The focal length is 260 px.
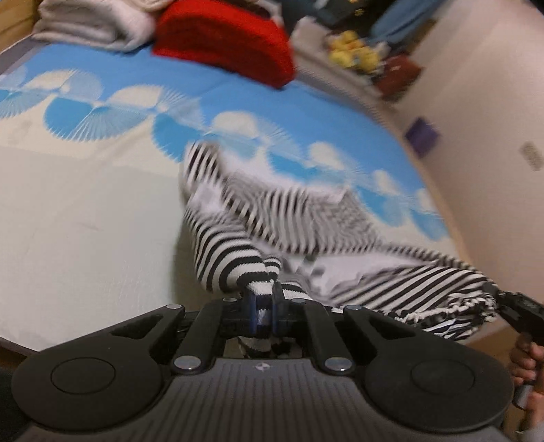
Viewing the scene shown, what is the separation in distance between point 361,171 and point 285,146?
12.69 inches

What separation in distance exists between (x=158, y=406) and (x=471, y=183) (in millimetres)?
1657

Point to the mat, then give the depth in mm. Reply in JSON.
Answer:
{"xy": [82, 237], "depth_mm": 308}

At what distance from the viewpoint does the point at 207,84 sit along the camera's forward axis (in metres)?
0.731

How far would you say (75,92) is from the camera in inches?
17.44

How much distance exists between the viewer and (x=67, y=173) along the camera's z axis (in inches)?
13.43

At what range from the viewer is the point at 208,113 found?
635 millimetres

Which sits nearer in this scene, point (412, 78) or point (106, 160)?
point (106, 160)

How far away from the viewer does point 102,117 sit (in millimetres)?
449

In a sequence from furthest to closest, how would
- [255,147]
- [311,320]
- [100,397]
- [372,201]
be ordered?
[372,201]
[255,147]
[311,320]
[100,397]

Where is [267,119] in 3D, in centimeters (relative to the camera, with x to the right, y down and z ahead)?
(-1.4, -32.3, 76.3)

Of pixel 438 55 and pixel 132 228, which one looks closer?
pixel 132 228

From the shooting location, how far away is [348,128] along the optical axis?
1.064 metres

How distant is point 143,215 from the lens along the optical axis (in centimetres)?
38.7

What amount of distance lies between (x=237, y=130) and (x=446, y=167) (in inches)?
53.76

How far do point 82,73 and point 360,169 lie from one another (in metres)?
0.991

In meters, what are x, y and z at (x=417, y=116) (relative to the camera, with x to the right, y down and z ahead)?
(0.981, -0.698, 1.390)

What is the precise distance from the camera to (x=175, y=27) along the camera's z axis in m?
0.633
